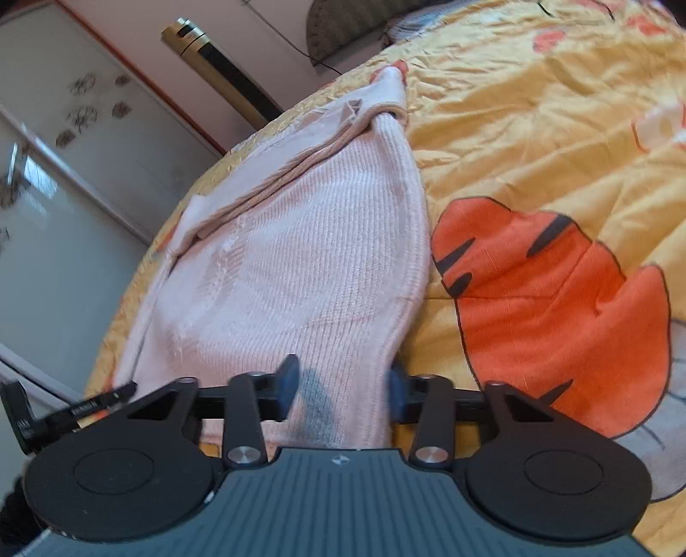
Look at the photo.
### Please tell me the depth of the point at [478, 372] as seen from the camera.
Approx. 4.9 in.

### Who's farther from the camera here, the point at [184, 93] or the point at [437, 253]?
The point at [184, 93].

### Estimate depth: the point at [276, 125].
Approx. 27.3 in.

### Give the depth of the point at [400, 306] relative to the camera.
Approx. 6.1 in.

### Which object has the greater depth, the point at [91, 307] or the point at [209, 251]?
The point at [91, 307].

